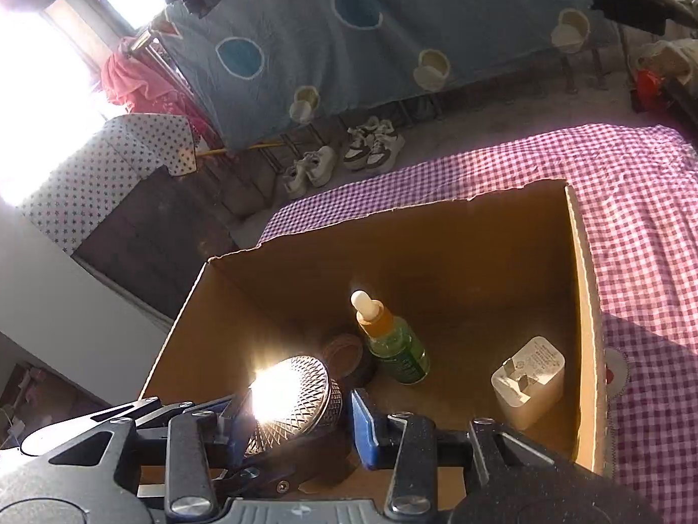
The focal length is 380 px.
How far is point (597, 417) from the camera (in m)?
0.097
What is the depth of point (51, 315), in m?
0.815
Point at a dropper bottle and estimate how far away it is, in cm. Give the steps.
Location: (401, 353)
Opposite edges: (369, 348), (406, 322)
Size in the image = √((406 - 369)² + (348 - 322)²) = 45 px
True size ≈ 3.0 cm
Distance = focal length × true size / size in the image = 380 × 3.0 / 45 = 25.3 cm
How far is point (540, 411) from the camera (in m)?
0.192
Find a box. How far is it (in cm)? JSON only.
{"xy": [485, 274], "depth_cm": 23.6}
